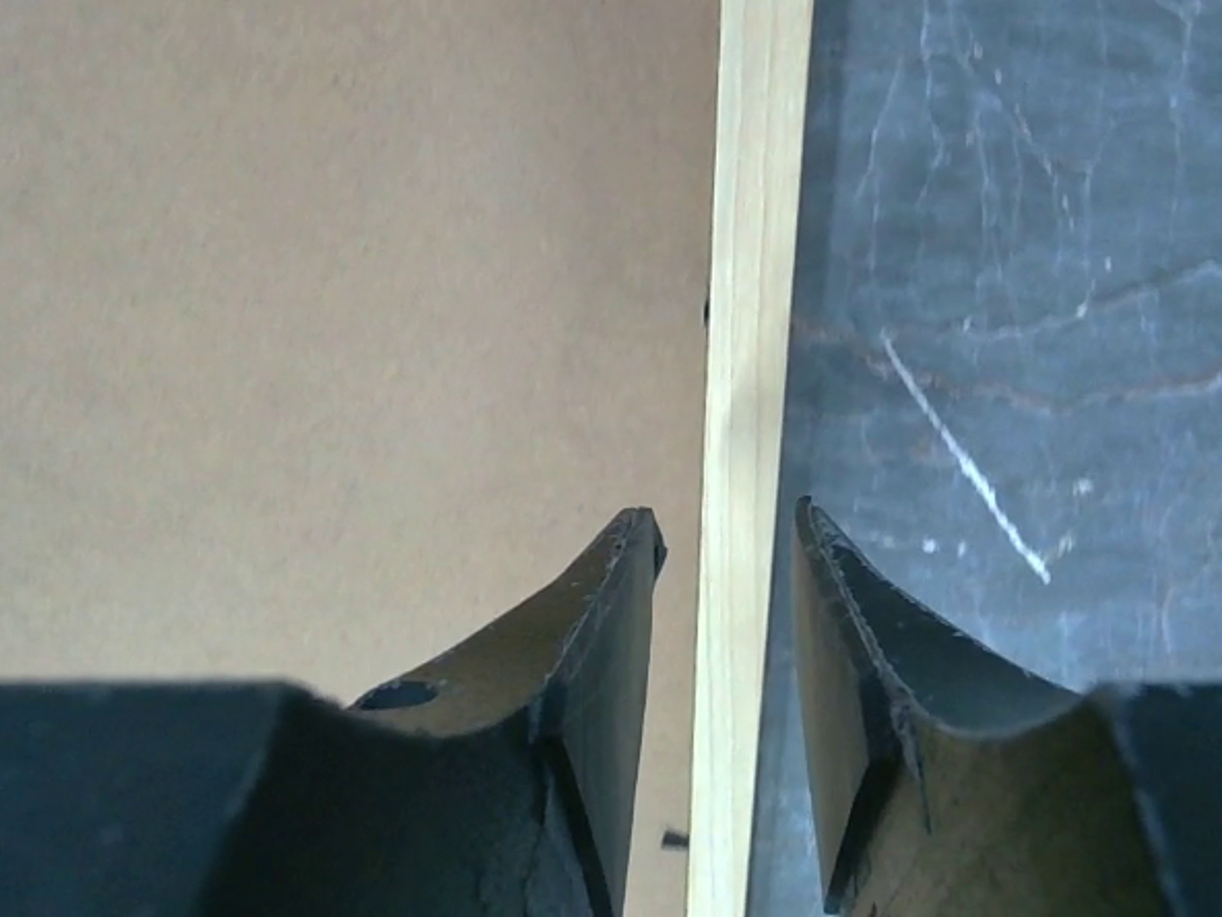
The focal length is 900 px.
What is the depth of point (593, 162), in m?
0.170
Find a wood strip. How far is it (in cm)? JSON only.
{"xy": [750, 112], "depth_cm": 16.3}
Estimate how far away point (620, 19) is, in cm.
16.0
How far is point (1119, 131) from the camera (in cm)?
16.3
